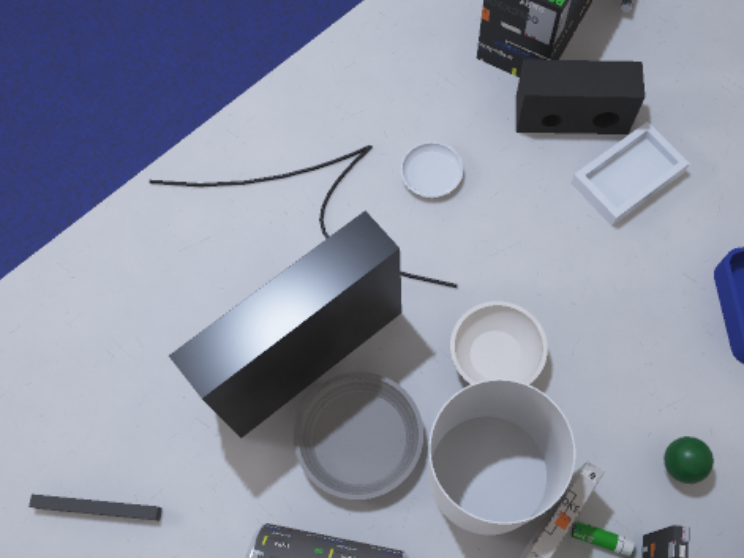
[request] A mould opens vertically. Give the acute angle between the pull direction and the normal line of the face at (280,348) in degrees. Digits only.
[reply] 89
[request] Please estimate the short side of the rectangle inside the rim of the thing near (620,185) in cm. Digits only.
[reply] 4
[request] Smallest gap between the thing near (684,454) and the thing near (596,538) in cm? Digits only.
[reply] 6
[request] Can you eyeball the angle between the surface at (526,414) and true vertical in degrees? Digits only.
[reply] 1
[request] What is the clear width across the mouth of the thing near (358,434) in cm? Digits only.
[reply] 10
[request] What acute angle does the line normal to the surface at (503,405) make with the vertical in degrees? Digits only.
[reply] 89
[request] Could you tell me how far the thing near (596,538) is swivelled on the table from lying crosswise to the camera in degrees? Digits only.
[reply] 20
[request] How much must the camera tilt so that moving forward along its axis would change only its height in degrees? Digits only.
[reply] 23
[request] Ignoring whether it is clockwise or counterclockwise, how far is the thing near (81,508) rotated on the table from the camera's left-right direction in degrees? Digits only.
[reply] 6
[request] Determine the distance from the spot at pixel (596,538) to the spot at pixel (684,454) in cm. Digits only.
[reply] 10
